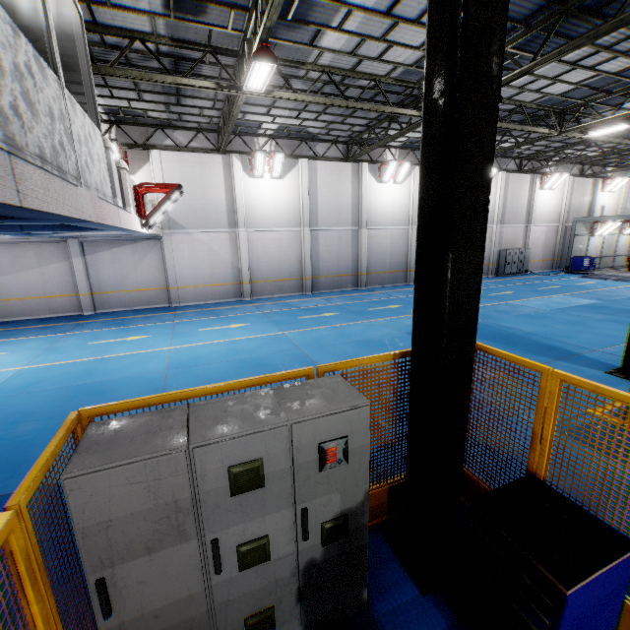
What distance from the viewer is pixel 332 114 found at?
14.9m

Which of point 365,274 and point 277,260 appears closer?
point 277,260

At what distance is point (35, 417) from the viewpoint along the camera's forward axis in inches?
260

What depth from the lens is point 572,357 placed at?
352 inches

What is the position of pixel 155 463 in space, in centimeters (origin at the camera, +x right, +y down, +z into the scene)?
(-101, 93, 199)

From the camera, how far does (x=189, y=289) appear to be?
17.7 metres

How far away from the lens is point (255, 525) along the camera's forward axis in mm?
2361

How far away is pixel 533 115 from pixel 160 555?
2138 cm

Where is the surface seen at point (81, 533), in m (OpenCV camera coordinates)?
(-1.42, 1.32, 1.91)

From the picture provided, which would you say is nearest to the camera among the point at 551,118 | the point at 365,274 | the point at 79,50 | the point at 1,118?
the point at 1,118

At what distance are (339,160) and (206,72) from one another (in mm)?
9922

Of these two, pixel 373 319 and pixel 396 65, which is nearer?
pixel 396 65

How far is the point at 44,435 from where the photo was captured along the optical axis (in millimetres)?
5980

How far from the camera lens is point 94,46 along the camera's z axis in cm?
921

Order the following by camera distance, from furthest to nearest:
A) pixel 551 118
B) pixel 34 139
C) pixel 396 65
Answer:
pixel 551 118 → pixel 396 65 → pixel 34 139

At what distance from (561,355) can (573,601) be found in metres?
8.86

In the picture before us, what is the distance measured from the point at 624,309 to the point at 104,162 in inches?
778

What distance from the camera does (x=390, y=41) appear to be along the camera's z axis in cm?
944

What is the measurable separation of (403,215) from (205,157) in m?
13.0

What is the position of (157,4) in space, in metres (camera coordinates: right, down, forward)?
(-3.86, -7.64, 7.75)

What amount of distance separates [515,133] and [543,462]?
71.9ft

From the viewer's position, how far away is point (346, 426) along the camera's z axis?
2482 millimetres
